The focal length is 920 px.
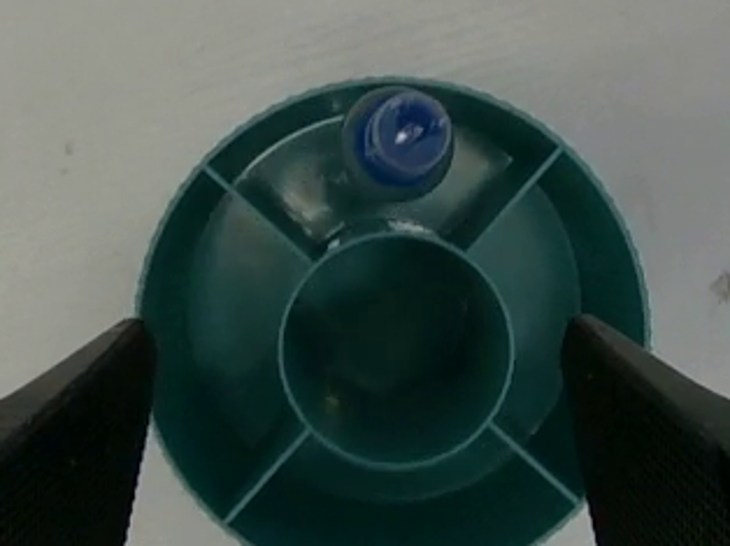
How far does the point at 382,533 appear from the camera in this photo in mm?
307

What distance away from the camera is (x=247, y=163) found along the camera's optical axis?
0.889ft

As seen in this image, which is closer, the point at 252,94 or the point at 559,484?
the point at 559,484

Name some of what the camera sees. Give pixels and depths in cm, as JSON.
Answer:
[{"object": "blue-capped bottle", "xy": [401, 133], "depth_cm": 21.9}, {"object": "organizer", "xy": [215, 358], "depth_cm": 30.8}]

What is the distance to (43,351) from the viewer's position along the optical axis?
0.36m

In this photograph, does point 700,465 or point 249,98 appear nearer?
point 700,465

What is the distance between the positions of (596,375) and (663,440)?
0.03 metres

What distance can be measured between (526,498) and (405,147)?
0.422 ft

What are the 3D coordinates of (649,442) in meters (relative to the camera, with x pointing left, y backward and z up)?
(-0.034, -0.111, -0.020)

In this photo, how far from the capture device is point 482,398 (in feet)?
0.83

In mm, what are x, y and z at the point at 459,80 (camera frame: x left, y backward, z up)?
(-37, -354, 76)

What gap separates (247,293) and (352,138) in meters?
0.10

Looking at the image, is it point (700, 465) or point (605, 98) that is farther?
point (605, 98)

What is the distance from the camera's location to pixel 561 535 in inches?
14.51

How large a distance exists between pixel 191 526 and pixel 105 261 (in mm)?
109

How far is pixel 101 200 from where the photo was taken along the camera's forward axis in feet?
1.16

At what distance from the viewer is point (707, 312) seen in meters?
0.36

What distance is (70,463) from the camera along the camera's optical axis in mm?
111
